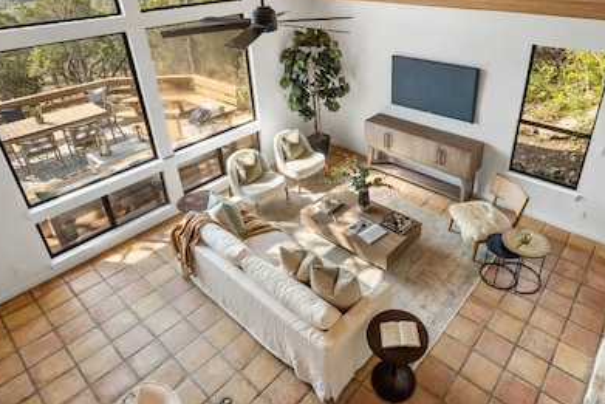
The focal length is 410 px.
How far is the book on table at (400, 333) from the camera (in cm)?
321.9
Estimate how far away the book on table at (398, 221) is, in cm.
488.7
